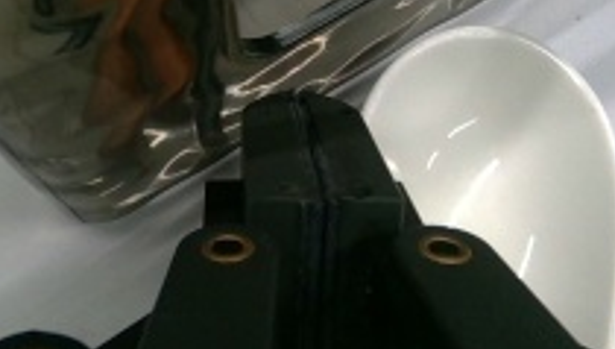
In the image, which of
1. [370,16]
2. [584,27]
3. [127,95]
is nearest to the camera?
[127,95]

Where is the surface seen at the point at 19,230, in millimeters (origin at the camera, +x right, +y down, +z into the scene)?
(-53, 10, 113)

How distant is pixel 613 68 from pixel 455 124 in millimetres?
43

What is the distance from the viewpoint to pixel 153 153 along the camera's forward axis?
0.098 m

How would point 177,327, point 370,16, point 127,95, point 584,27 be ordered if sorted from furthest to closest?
point 584,27 → point 370,16 → point 127,95 → point 177,327

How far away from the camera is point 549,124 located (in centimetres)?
10.9

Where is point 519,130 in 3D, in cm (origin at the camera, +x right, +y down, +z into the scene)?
(3.5, -0.8, 11.0)

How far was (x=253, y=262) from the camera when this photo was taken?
0.218 ft

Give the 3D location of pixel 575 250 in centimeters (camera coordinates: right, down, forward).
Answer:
(4.2, 1.2, 10.7)

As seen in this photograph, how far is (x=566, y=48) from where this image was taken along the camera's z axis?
13.0cm

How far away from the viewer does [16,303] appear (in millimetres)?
109

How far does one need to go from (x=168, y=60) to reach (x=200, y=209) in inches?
1.75

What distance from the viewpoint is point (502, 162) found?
0.362 ft

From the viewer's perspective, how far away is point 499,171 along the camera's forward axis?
0.111m

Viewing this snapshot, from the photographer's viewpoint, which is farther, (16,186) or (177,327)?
(16,186)

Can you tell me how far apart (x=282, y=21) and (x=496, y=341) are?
0.278ft

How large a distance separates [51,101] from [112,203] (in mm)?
40

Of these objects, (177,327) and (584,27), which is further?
(584,27)

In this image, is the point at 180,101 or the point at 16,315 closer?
the point at 180,101

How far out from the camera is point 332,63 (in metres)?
0.110

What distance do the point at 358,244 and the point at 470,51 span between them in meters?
0.047

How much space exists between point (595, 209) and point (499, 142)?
1.8 centimetres

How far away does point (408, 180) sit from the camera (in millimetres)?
109
